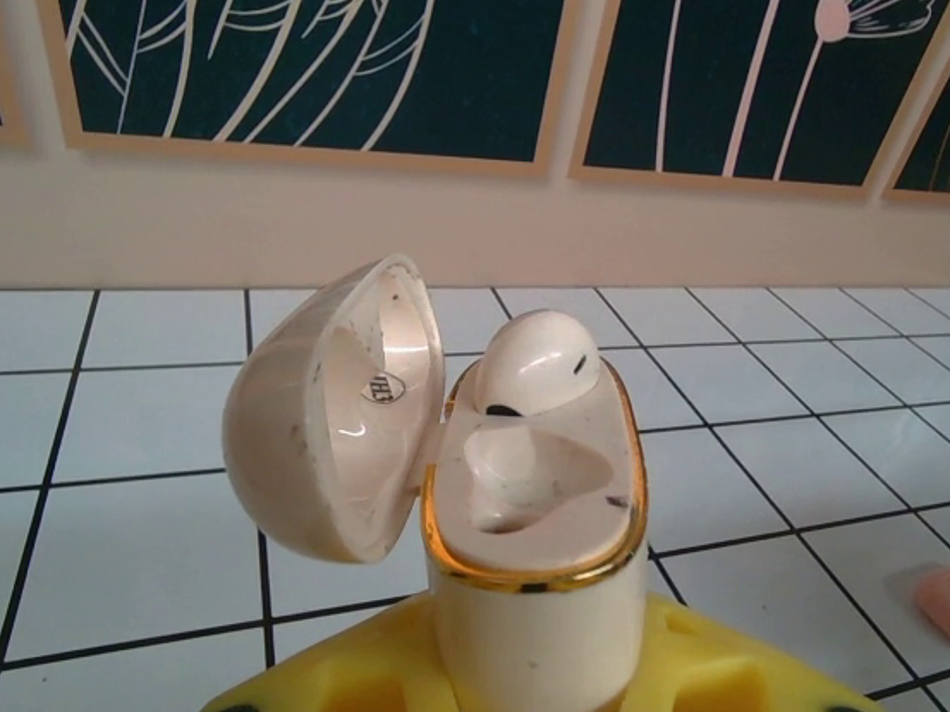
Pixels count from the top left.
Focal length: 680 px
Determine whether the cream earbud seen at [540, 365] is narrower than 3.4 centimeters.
yes
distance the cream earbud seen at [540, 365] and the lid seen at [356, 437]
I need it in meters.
0.024
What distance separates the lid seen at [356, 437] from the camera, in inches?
3.3
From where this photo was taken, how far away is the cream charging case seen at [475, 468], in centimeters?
7.3
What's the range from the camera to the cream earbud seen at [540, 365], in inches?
3.2
